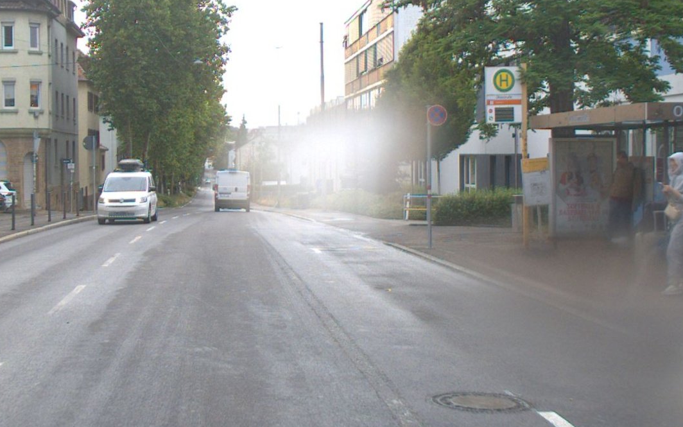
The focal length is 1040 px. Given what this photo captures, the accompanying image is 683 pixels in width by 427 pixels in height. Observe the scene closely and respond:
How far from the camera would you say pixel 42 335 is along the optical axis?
33.0 ft

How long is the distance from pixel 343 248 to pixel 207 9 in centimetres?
4252

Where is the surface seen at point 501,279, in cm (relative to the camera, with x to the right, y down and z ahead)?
(241, 95, 1602)

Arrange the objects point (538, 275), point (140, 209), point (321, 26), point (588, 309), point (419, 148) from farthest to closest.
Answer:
point (321, 26) → point (419, 148) → point (140, 209) → point (538, 275) → point (588, 309)

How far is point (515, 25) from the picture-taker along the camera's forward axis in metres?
21.6

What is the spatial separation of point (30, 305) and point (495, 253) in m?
10.8

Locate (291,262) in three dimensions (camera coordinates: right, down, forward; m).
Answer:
(-0.93, 0.84, 18.88)

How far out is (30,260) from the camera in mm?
19105

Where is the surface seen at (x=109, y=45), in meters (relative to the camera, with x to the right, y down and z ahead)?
(-13.16, -9.10, 57.78)

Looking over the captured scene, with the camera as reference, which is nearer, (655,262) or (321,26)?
(655,262)

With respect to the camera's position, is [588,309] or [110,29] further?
[110,29]

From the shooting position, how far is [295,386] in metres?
7.78

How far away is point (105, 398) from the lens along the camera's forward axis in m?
7.15

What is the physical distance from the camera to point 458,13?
72.2 feet

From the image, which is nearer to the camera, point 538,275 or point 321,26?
point 538,275

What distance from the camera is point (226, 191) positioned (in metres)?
58.2

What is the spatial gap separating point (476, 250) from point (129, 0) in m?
40.6

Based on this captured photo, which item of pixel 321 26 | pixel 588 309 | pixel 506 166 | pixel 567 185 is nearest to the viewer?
pixel 588 309

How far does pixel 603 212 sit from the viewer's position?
68.7 ft

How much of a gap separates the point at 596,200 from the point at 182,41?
1698 inches

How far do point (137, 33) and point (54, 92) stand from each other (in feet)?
31.4

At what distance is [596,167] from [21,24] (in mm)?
44021

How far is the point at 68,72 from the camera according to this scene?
70.0 m
